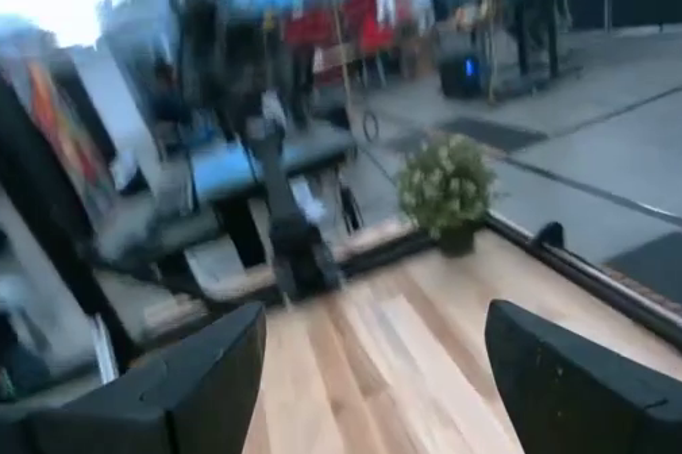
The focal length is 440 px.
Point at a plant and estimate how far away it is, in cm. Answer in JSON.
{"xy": [446, 176], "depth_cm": 73.5}
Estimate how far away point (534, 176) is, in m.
2.843
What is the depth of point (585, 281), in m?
0.645
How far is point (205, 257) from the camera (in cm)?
129.9
